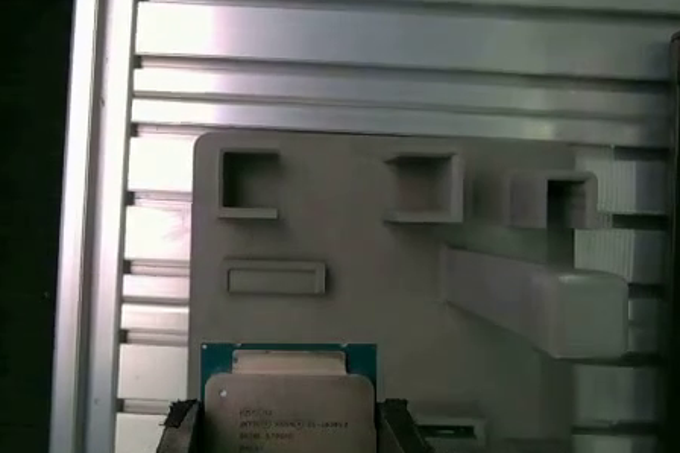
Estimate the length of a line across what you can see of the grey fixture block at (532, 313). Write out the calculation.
Actual size ≈ 2.8 cm
Endpoints: (528, 341), (540, 264)
Size in pixels = sqrt((540 - 528)^2 + (341 - 264)^2) = 78 px
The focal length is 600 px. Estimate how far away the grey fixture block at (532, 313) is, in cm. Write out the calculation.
Distance = focal length * actual size / size in pixels = 600 * 2.8 / 78 = 21.5 cm
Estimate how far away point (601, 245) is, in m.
0.345
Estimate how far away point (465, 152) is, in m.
0.343
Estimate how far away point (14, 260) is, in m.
1.181
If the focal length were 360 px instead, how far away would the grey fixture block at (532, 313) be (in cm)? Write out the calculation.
Distance = focal length * actual size / size in pixels = 360 * 2.8 / 78 = 12.9 cm
